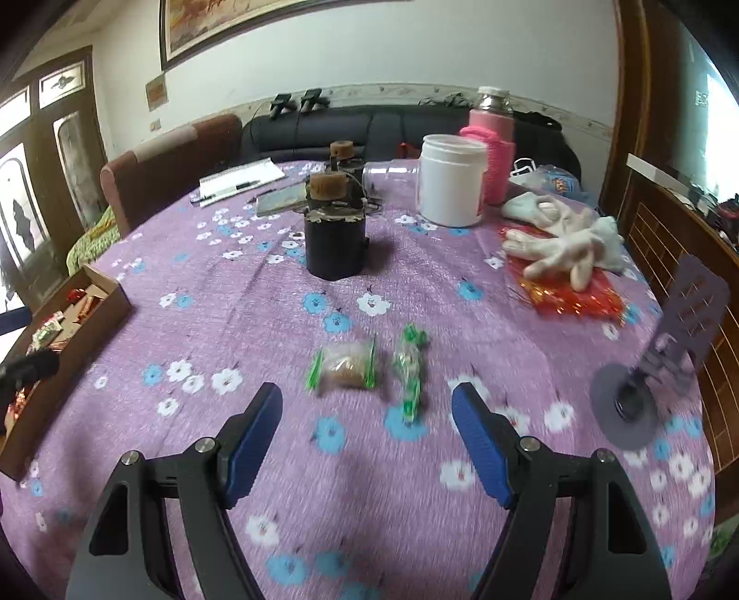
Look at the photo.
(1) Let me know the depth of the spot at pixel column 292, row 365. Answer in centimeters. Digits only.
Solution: 19.5
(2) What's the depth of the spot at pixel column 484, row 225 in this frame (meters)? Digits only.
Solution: 0.333
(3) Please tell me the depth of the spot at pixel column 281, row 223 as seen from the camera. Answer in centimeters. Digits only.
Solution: 36.7
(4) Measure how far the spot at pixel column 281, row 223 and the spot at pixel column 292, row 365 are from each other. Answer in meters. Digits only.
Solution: 0.243
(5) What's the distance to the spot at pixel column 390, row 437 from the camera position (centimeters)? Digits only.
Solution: 15.5
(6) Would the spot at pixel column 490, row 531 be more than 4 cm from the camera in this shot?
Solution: yes
